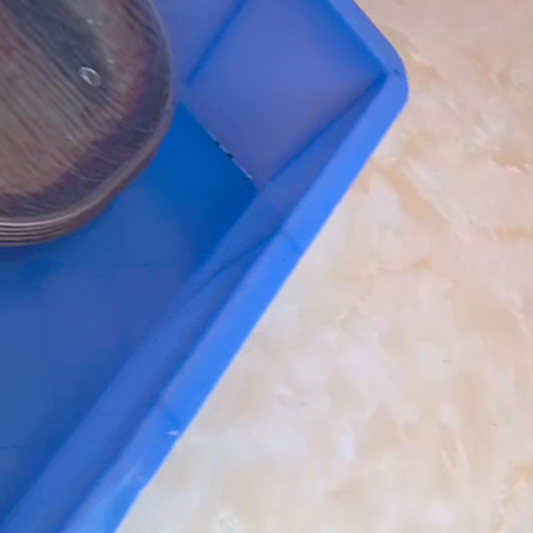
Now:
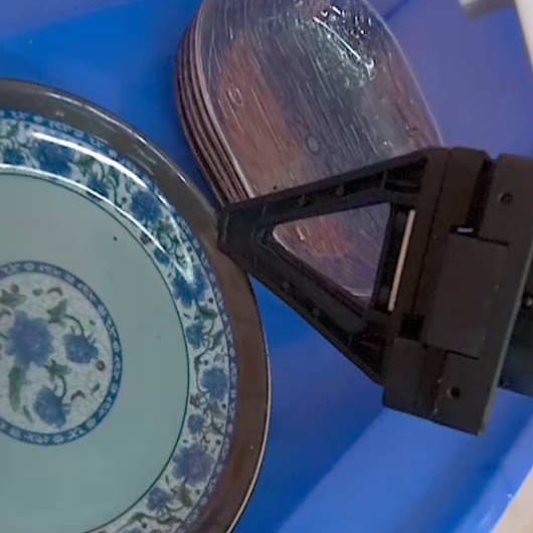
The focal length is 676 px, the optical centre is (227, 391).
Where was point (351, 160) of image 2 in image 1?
[39, 60]
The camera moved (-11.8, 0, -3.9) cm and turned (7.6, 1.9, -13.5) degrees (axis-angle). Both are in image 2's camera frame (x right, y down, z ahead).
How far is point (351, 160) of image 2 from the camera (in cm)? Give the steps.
In image 1: (39, 60)
Lens distortion: small, but non-square pixels can throw off triangulation
Depth ≈ 32.6 cm
